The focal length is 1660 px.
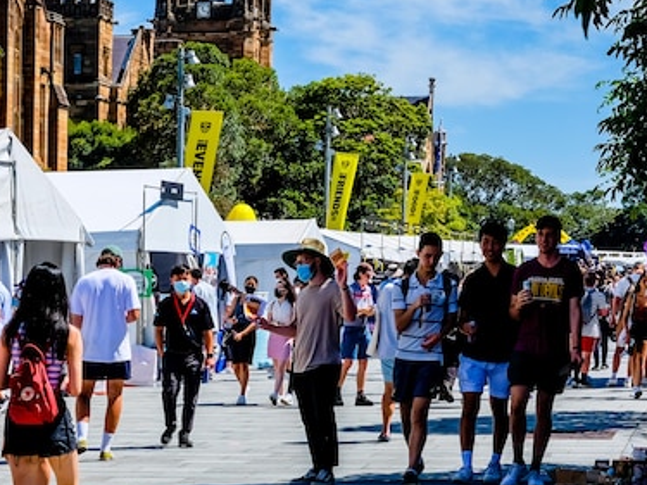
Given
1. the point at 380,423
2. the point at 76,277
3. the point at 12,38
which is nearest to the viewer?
the point at 380,423

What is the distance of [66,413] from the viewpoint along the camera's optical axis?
27.6 feet

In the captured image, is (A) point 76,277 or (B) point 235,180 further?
(B) point 235,180

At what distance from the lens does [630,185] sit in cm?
1693

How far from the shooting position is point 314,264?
40.7ft

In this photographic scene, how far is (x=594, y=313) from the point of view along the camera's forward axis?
25.0 meters

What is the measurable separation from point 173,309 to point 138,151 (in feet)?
200

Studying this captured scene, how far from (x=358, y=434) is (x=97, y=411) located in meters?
4.51

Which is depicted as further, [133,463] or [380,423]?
[380,423]

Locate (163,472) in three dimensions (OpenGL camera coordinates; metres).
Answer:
(-1.34, -1.91, -13.83)

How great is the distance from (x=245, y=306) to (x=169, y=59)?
2088 inches

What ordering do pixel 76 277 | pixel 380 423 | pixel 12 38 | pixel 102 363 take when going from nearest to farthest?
pixel 102 363 → pixel 380 423 → pixel 76 277 → pixel 12 38

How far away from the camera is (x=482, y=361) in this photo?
40.5 feet

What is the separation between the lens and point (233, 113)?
76.4 m

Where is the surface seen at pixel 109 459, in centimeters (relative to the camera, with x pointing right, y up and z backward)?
(-190, -194, -1476)

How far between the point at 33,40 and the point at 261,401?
48.4 m

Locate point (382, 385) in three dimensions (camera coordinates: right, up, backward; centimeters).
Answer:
(87, -215, -2523)

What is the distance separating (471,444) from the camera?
41.3ft

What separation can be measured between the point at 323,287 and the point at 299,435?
5081 millimetres

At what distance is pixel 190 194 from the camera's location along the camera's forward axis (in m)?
28.9

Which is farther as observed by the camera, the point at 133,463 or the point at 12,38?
the point at 12,38

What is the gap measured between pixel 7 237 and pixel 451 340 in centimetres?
877

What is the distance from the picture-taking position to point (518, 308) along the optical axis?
11915mm
